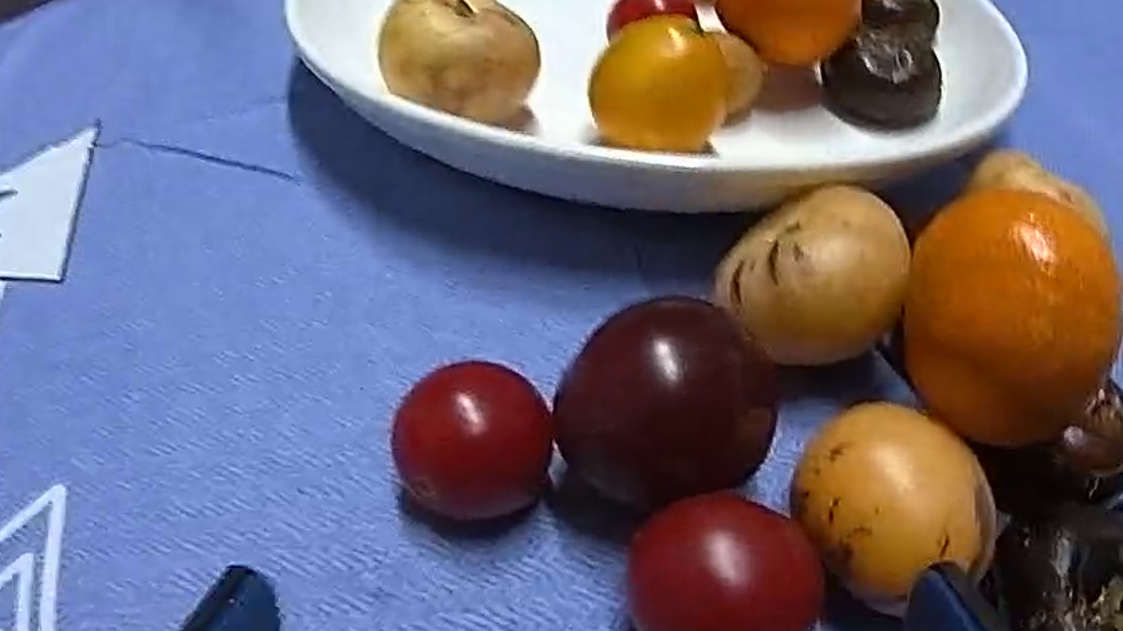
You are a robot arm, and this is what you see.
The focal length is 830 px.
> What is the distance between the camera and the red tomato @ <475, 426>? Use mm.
That's 143 millimeters.
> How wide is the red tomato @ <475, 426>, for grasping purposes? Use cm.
Just about 2.9 centimeters.
